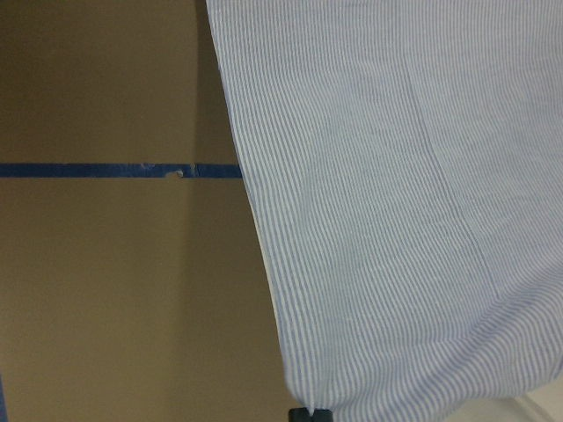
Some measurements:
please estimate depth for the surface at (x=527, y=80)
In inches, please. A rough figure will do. 11
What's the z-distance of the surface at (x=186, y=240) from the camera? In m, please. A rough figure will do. 0.30
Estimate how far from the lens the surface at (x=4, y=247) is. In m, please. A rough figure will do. 0.29
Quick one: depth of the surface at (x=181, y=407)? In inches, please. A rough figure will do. 13
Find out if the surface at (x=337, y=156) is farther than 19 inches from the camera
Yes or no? no
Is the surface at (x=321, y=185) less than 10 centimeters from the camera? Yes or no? no
